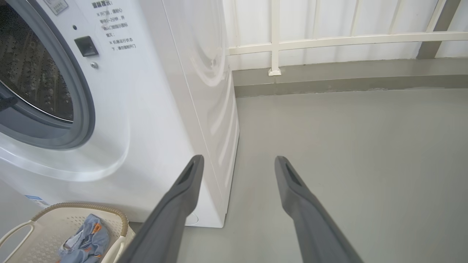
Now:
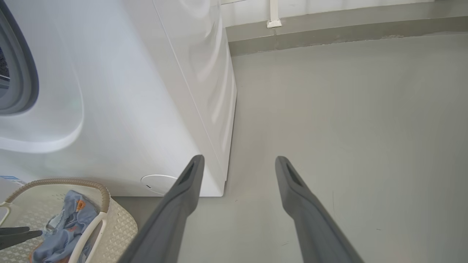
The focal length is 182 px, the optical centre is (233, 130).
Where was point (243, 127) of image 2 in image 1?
[243, 165]
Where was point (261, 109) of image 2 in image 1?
[260, 149]
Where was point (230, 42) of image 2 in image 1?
[235, 86]
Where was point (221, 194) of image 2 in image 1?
[221, 225]
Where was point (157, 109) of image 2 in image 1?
[182, 158]
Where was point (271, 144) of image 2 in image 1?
[267, 182]
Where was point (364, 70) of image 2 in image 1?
[352, 119]
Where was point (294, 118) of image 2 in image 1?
[289, 159]
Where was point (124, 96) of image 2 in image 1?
[160, 148]
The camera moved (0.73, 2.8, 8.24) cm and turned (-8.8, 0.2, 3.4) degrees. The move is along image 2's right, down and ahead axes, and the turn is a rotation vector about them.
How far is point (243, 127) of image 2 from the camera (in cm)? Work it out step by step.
Match in image 1: (243, 165)
Lens distortion: small
With the camera's turn undone = (243, 165) rotated by (8.8, -0.2, -3.4) degrees = (243, 136)
Shift in y = 136 − 127 = 9 px, too small to triangulate
Depth by eye ≈ 55.3 cm
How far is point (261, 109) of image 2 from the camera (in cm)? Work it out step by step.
Match in image 1: (260, 149)
Lens distortion: small
With the camera's turn undone = (260, 149) rotated by (8.8, -0.2, -3.4) degrees = (260, 119)
Shift in y = 119 − 109 = 10 px
Pixels from centre = 119 − 130 = -11 px
Depth = (focal length × move down − pixels from centre × move ahead) ÷ shift = (182 × 2.8 − (-11) × 8.24) ÷ 10 = (509.6 − (-90.64)) ÷ 10 = 600.24 ÷ 10 = 60.0 cm
